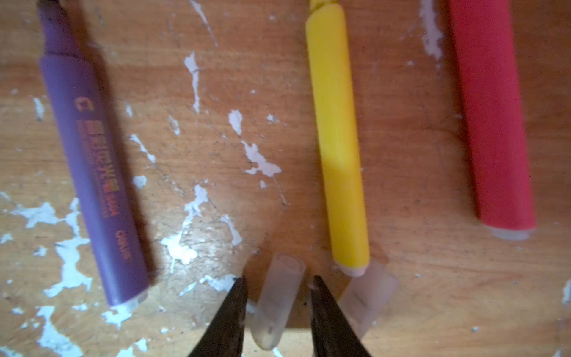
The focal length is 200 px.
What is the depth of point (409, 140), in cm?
8.9
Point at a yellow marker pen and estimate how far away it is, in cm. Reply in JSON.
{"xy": [326, 27], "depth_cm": 7.2}
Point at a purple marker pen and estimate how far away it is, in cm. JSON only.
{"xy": [68, 72], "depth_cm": 7.5}
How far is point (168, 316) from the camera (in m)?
0.099
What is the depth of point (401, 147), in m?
0.090
